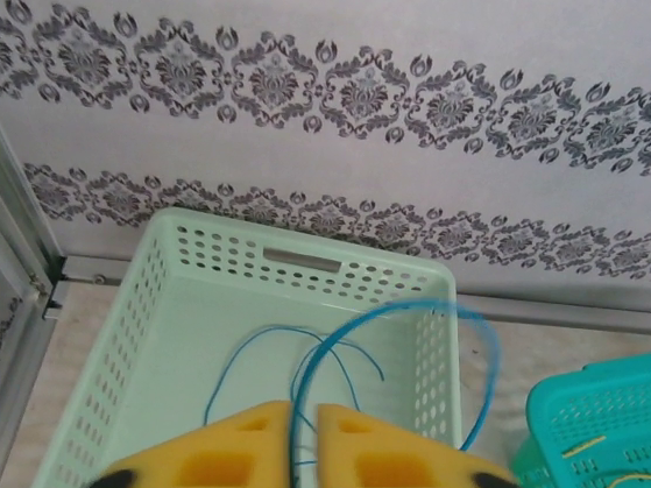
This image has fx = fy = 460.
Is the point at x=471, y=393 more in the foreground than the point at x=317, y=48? no
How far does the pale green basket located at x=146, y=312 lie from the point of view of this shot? 0.373 m
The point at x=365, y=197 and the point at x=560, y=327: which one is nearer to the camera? the point at x=365, y=197
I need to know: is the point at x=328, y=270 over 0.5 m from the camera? no
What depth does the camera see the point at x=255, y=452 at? 0.070 m
